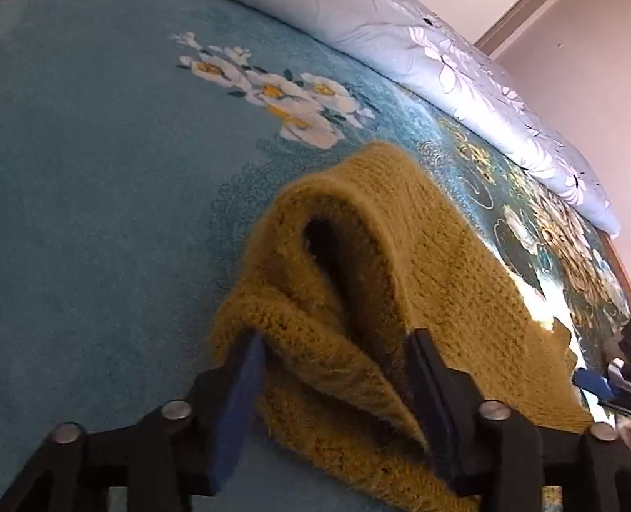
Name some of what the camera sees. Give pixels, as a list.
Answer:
- folded mustard-yellow knitted sweater [387, 308]

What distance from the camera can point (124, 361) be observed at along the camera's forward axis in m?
0.15

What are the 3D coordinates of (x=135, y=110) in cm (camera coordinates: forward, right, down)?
(22.8, -12.4, -9.7)

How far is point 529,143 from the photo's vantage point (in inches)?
26.18

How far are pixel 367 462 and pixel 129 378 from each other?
0.11 meters

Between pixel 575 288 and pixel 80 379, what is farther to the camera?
pixel 575 288

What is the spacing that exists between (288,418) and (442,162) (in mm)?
399

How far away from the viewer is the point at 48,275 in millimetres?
145

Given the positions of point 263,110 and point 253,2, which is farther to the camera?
point 253,2

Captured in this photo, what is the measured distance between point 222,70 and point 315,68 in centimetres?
14.0

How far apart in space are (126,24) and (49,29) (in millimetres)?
77

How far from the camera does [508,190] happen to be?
570mm

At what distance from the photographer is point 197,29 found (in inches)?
12.99

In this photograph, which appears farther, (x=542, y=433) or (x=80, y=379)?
(x=80, y=379)

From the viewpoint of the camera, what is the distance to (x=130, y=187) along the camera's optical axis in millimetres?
196

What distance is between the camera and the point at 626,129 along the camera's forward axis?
194.5 centimetres

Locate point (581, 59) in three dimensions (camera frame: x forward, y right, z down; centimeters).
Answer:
(234.3, 224.4, -163.4)

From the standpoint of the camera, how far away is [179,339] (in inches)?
6.67
